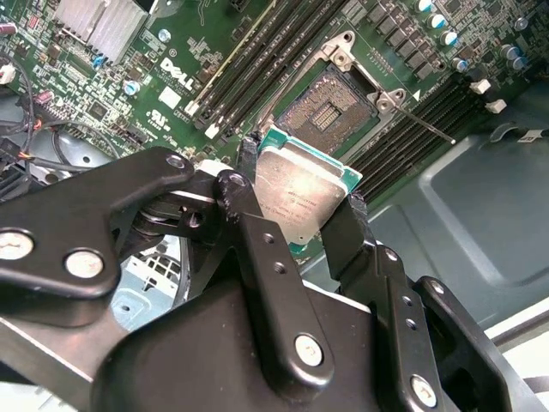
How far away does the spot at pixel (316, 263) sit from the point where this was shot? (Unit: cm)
31.9 cm
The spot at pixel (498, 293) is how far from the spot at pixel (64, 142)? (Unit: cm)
32.8 cm
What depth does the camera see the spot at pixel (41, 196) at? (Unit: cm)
7.2 cm
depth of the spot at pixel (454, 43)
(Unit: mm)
222 mm
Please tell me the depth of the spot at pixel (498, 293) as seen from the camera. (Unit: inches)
6.7 in
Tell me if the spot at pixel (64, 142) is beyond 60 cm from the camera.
no
